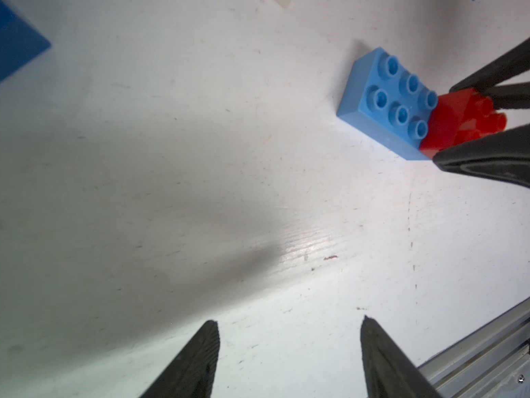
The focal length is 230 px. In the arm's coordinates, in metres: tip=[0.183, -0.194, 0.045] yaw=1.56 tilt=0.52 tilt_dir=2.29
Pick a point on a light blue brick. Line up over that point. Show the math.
Light blue brick: at (386, 103)
Spot straight below the gripper: (267, 289)
Error right in the picture ≈ 0.057 m
Error up in the picture ≈ 0.093 m
Picture right, in the arm's axes = (cos(yaw), sin(yaw)) = (cos(1.56), sin(1.56)) = (0.011, 1.000)
Picture up, in the arm's axes = (-sin(yaw), cos(yaw)) = (-1.000, 0.011)
Move = error right * picture right + error up * picture up = 0.057 * (0.011, 1.000) + 0.093 * (-1.000, 0.011) = (-0.092, 0.058) m
New position = tip + move = (0.183, -0.194) + (-0.092, 0.058) = (0.091, -0.136) m
Length of the move = sqrt((-0.092)^2 + 0.058^2) = 0.109 m
Lined up before the move (within 0.02 m)? 0.109 >= 0.02, so no
